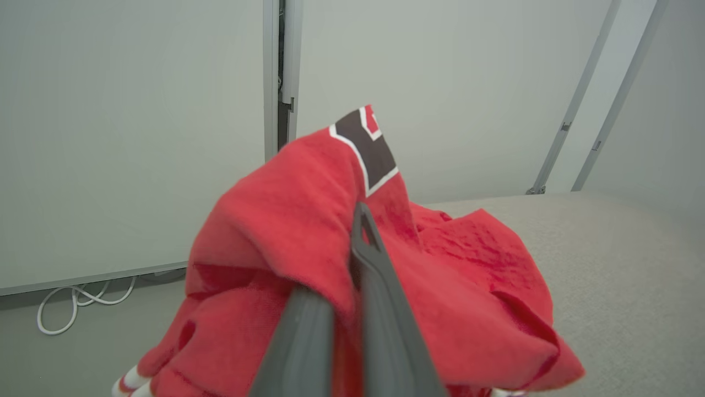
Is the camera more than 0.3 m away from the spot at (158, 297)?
yes

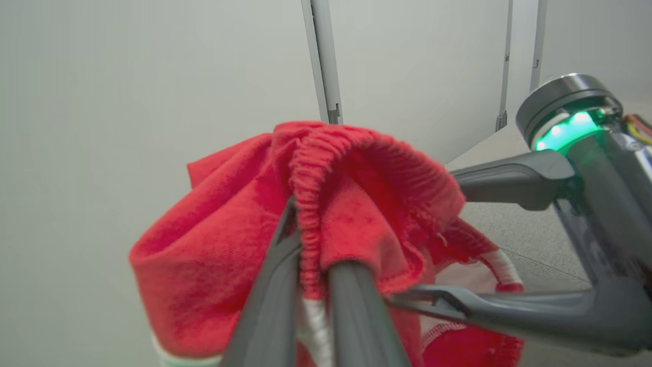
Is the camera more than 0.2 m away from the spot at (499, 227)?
yes

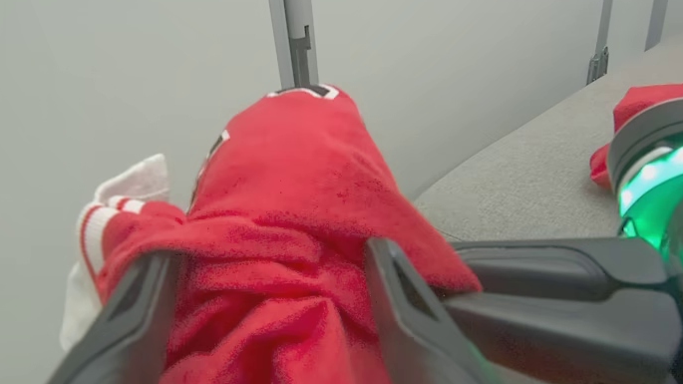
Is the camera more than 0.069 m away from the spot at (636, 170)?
yes

